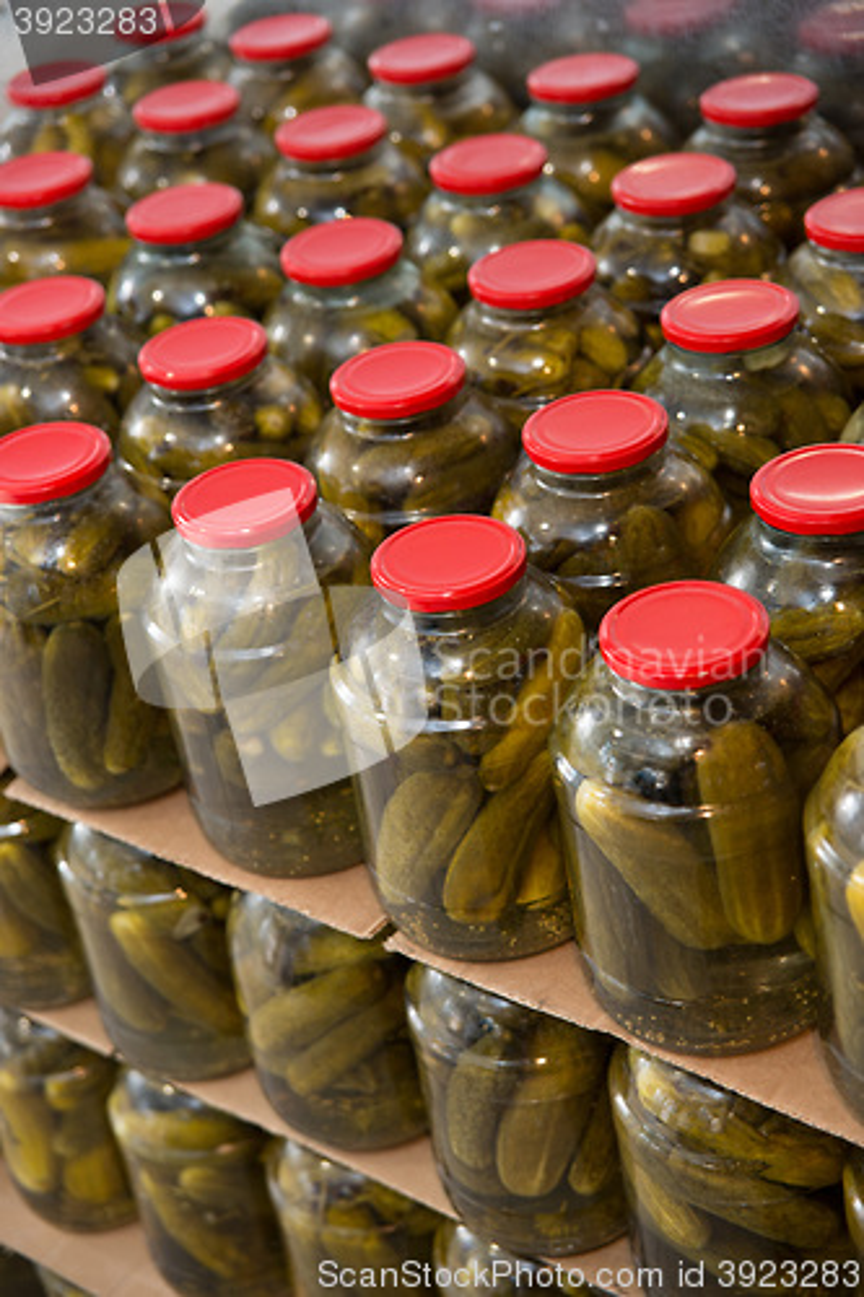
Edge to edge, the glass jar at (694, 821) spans 12 cm.
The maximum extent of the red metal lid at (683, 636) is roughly 9 cm.
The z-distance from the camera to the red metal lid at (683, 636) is 134 cm.
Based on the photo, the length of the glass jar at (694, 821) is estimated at 24 cm.
